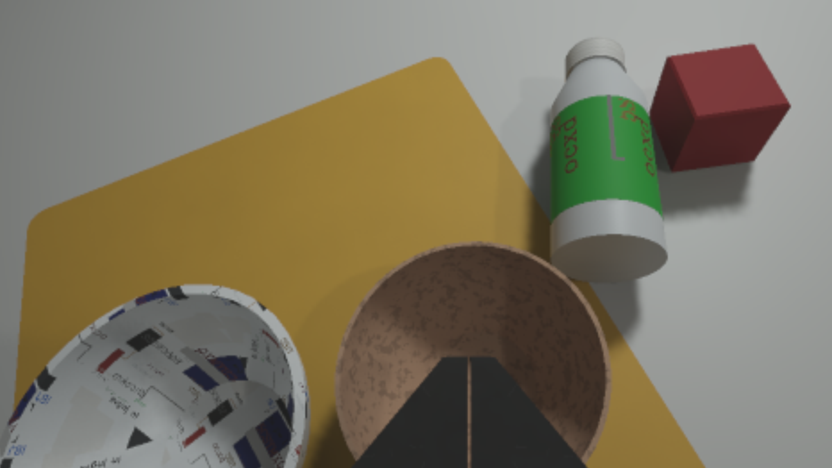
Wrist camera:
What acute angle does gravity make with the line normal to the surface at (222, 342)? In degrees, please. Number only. 63
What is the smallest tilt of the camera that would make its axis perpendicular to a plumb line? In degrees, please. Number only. 59
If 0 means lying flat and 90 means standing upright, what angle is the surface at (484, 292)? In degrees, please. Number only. 56
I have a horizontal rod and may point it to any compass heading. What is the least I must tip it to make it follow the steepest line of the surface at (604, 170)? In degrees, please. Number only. 7
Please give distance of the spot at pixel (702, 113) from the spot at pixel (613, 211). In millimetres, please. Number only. 67
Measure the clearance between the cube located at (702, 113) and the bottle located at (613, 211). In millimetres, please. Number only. 11
